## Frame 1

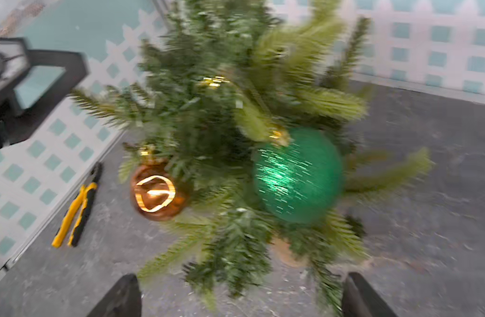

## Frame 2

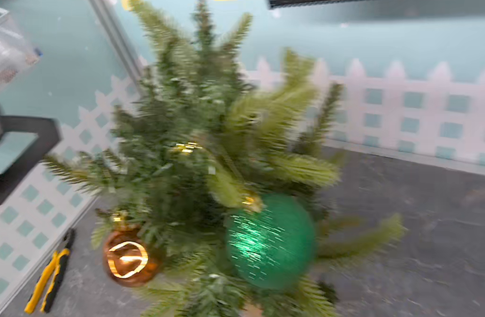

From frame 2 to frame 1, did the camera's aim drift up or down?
down
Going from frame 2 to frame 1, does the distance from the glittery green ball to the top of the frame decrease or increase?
decrease
